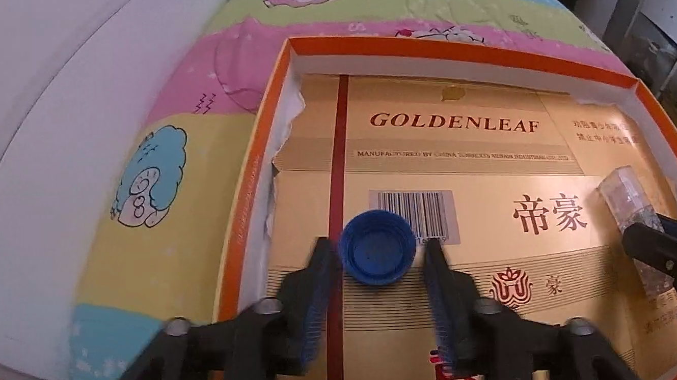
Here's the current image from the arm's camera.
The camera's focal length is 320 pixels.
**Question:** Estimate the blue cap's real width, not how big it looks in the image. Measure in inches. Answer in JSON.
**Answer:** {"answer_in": 1.2}

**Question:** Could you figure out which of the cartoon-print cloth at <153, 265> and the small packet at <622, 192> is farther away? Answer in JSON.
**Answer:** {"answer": "small packet"}

